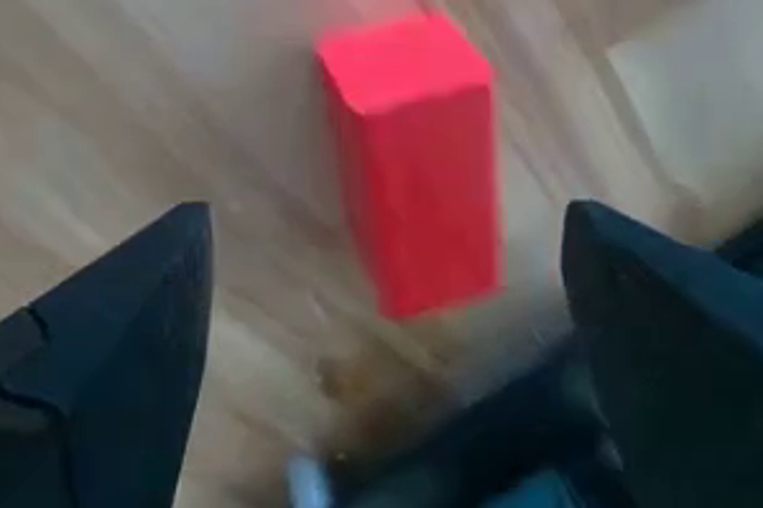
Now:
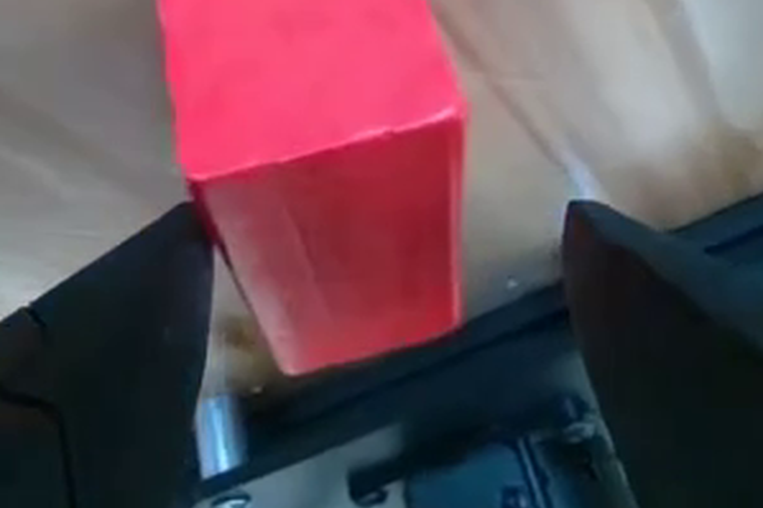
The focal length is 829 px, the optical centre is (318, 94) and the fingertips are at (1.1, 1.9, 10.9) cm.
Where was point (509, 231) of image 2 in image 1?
[530, 272]
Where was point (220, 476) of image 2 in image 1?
out of view
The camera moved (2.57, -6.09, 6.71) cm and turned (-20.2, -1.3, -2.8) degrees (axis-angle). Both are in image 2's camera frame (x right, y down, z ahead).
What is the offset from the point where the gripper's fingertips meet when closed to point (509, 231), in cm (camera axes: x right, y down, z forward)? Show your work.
Match in image 1: (530, 272)
Lens distortion: small
Without the rotation = (530, 272) rotated by (20.2, 1.3, 2.8) degrees = (545, -13)
Disparity in y = -13 - 231 = -244 px
Pixels from centre = -13 - 94 = -107 px
Depth = (focal length * move down - pixels from centre * move ahead) / disparity = (829 * (-6.09) - (-107) * 6.71) / (-244) = (-5048.61 - (-717.97)) / (-244) = -4330.64 / (-244) = 17.7 cm
Right of the camera = (x - centre x) * depth / focal length = (509 - 318) * 17.7 / 829 = 4.1 cm
Down from the camera = (y - centre y) * depth / focal length = (231 - 94) * 17.7 / 829 = 2.9 cm
Offset = (right, down, depth) - fingertips = (4.1, 2.9, 17.7) - (1.1, 1.9, 10.9) = (3.0, 1.0, 6.8) cm
Between the fingers? no
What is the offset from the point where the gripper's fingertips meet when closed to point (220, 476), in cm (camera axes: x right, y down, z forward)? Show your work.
Match in image 1: out of view, so can't triangulate
Depth by eye ≈ 21.3 cm
Right of the camera = (x - centre x) * depth / focal length = (220 - 318) * 21.3 / 829 = -2.5 cm
Down from the camera = (y - centre y) * depth / focal length = (476 - 94) * 21.3 / 829 = 9.8 cm
Offset = (right, down, depth) - fingertips = (-2.5, 9.8, 21.3) - (1.1, 1.9, 10.9) = (-3.6, 7.9, 10.4) cm
Between the fingers? no
